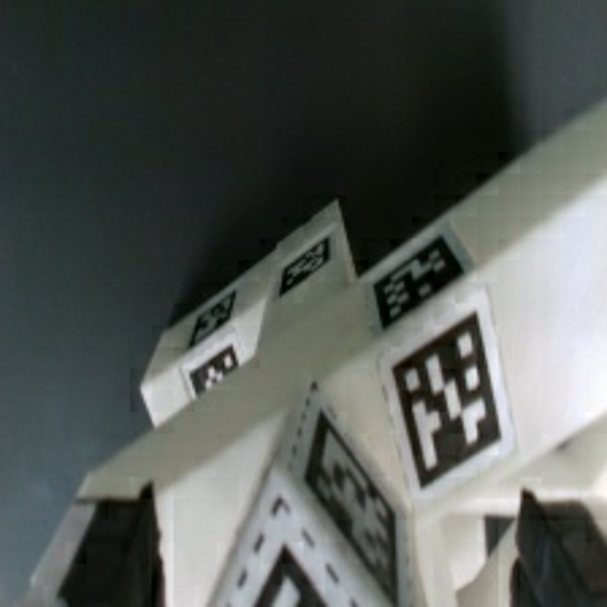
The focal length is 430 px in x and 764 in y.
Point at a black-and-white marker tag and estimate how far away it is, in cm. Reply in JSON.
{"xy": [445, 391], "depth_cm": 9.9}
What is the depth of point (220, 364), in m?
0.175
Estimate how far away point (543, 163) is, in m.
0.108
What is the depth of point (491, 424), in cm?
10.0
